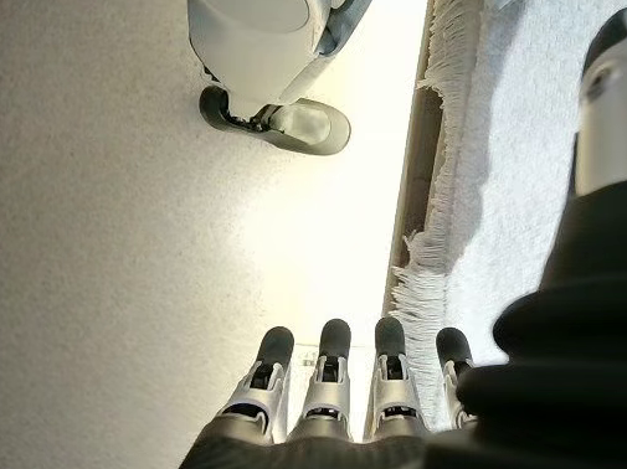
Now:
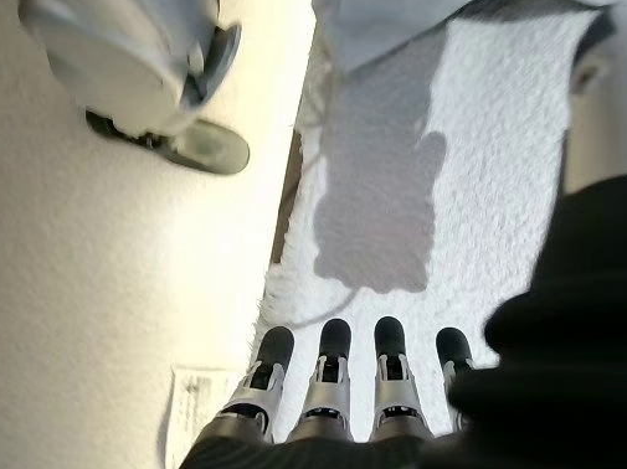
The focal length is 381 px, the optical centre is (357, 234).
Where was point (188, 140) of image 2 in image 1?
[294, 120]
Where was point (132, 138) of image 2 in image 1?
[243, 121]
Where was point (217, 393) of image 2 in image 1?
hidden
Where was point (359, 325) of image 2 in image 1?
hidden
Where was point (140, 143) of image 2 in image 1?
[250, 127]
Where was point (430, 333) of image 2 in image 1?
out of view
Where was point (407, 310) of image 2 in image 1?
hidden
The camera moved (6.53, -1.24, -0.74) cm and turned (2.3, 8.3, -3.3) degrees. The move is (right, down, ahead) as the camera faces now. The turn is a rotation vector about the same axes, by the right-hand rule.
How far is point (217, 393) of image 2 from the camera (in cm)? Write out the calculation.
Match in image 1: hidden, so can't triangulate
Depth ≈ 50.4 cm
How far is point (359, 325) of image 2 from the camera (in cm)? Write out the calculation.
Match in image 1: hidden, so can't triangulate
Depth ≈ 24.5 cm
